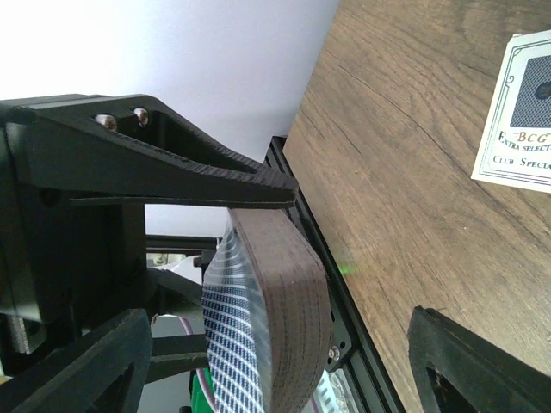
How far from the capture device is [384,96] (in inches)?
13.61

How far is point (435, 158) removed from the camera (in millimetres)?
280

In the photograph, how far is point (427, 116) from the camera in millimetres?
292

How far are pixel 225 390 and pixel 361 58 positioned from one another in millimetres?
385

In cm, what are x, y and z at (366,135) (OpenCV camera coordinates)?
(10.2, -7.8, 37.0)

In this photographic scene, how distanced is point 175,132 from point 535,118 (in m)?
0.20

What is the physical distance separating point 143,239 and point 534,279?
230 millimetres

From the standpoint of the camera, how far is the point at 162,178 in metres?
0.10

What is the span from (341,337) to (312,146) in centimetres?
25.9

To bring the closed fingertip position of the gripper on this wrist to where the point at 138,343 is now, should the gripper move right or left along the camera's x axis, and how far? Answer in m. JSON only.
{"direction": "left", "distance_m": 0.037}

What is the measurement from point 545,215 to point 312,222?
0.29 m

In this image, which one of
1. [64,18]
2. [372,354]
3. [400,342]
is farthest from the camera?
[64,18]

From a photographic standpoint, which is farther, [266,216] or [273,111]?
[273,111]

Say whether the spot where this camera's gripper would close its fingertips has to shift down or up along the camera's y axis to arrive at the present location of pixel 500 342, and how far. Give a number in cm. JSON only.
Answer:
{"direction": "down", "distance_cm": 5.6}

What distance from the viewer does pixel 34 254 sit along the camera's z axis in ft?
0.33

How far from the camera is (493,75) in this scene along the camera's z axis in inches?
9.35

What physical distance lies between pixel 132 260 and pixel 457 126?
25.2 cm

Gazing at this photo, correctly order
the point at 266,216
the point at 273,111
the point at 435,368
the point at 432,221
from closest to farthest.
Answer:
the point at 435,368, the point at 266,216, the point at 432,221, the point at 273,111

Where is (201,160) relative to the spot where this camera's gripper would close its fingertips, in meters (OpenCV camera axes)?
(-0.029, -0.052, 0.032)

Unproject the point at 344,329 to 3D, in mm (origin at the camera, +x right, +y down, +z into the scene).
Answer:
(77, 133, 363)

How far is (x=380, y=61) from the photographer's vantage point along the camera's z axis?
0.36 metres

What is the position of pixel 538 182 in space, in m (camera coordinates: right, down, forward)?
(0.150, -0.013, 0.189)

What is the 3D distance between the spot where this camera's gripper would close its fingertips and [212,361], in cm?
3.7

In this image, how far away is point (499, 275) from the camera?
22.3 centimetres

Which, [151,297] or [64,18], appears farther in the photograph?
[64,18]

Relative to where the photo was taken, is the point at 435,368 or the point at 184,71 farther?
the point at 184,71

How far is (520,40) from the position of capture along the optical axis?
20.3cm
